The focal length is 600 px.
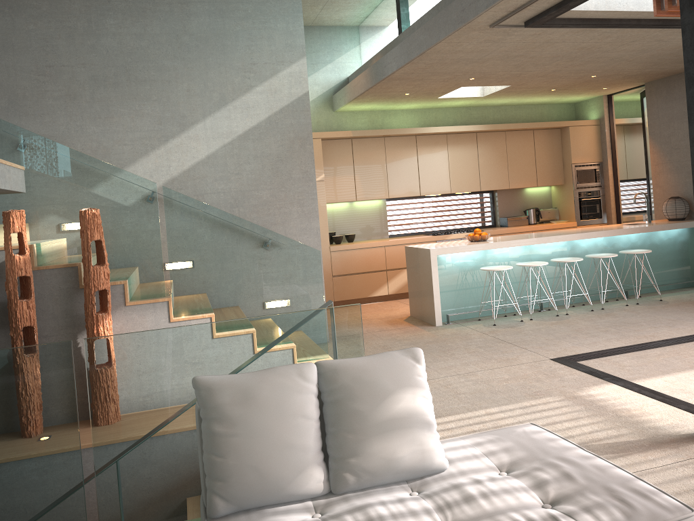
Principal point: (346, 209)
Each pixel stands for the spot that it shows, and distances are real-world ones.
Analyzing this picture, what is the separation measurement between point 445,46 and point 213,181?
2730 mm

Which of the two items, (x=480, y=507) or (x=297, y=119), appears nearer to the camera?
(x=480, y=507)

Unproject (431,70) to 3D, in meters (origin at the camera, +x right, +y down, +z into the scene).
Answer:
(0.97, -1.61, 6.91)

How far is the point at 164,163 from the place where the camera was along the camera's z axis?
20.2 ft

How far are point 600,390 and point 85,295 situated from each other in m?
3.86

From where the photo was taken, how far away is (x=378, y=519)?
2053 millimetres

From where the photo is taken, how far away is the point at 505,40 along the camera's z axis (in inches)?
228

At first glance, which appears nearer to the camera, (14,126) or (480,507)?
(480,507)

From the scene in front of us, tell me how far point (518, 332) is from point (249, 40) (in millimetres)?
4217

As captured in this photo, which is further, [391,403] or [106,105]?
[106,105]

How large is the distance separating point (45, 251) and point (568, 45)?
527 cm

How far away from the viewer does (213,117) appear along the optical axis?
20.6 ft

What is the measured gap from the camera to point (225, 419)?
7.29ft

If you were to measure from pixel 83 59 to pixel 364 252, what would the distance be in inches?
182

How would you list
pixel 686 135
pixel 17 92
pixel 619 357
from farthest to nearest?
pixel 686 135
pixel 17 92
pixel 619 357

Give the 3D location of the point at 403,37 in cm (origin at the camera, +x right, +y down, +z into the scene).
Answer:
(68, -207, 720)

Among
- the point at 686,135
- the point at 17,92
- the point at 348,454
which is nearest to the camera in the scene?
the point at 348,454

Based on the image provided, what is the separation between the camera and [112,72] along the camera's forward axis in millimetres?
6016

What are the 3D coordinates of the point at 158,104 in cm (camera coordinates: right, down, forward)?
(-193, -109, 614)

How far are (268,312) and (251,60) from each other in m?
2.82

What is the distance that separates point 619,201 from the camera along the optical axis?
9928 millimetres

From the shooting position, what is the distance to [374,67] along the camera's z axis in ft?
24.3

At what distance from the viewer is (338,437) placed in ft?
7.63
